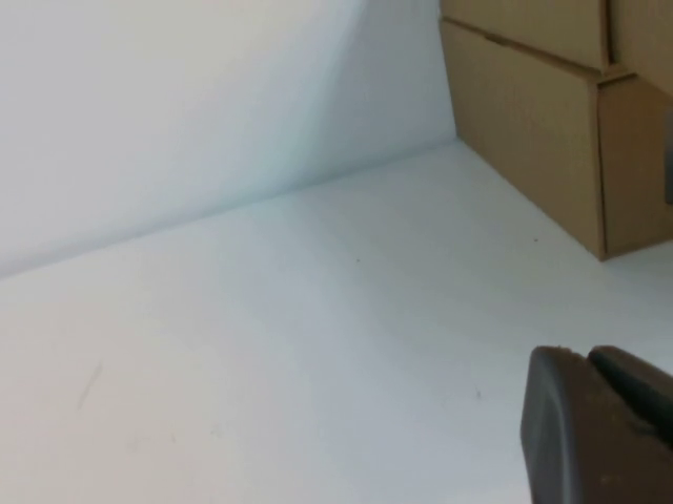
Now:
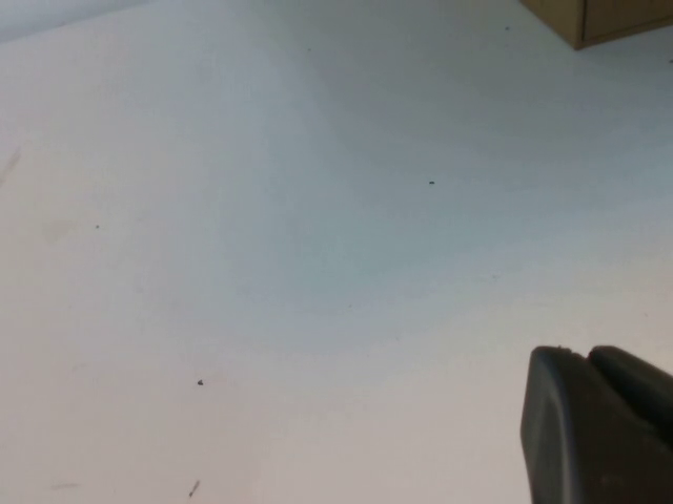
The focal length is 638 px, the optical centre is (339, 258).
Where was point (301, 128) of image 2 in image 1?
[363, 339]
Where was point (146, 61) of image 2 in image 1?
[221, 272]
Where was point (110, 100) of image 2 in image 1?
[191, 310]
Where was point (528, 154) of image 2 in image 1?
hidden
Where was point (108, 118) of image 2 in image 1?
[189, 328]
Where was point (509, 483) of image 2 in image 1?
out of view
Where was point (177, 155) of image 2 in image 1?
[251, 367]
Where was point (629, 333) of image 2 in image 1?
out of view
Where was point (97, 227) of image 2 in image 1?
[182, 441]
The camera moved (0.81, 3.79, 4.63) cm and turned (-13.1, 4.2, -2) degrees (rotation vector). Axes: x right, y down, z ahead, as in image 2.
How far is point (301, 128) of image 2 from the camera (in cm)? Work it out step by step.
Match in image 1: (363, 339)
Lens distortion: small
Corrected for the turn = (363, 339) rotated by (13.1, -4.2, 2) degrees = (316, 192)
Shift in y = 192 − 128 = 64 px
Pixels from centre = 192 − 258 = -66 px
Depth = (focal length × move down − pixels from centre × move ahead) ÷ shift = (638 × 3.79 − (-66) × 4.63) ÷ 64 = (2418.02 − (-305.58)) ÷ 64 = 2723.6 ÷ 64 = 42.6 cm
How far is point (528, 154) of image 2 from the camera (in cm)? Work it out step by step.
Match in image 1: hidden, so can't triangulate
Estimated depth ≈ 34.9 cm
